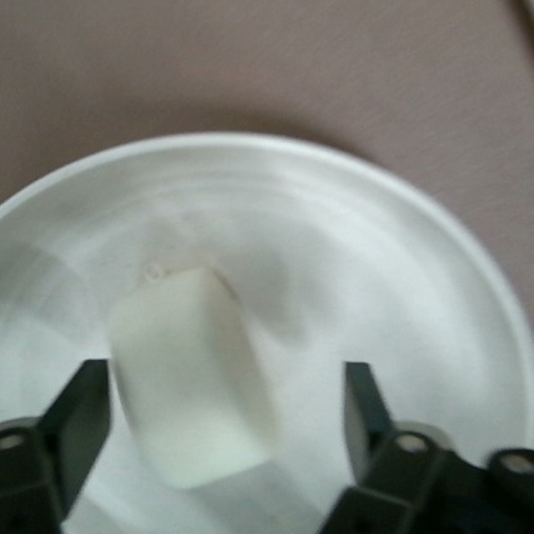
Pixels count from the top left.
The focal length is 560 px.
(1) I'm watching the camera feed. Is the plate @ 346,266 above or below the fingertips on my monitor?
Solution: above
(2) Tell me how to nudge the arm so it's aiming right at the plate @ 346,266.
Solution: 38 mm to the right, then 38 mm up
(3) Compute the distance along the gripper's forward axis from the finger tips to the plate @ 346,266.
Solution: ~20 mm
